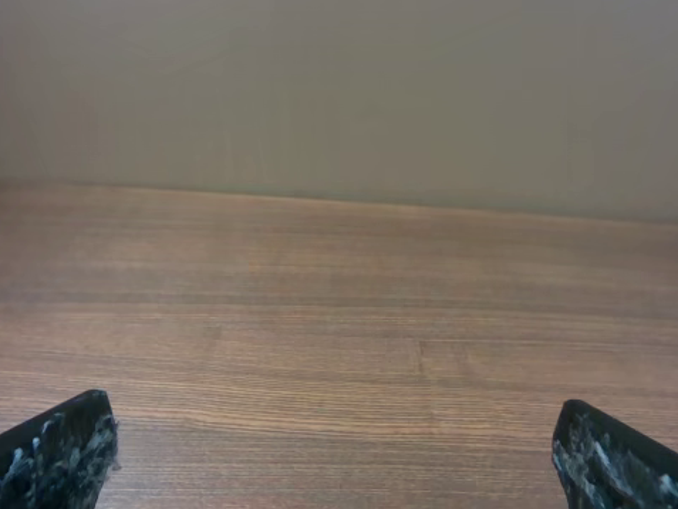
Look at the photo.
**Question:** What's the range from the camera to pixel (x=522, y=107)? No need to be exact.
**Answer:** about 57 cm

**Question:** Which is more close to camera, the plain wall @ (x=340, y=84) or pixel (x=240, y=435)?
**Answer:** pixel (x=240, y=435)

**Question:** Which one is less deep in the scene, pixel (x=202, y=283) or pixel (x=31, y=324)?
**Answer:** pixel (x=31, y=324)

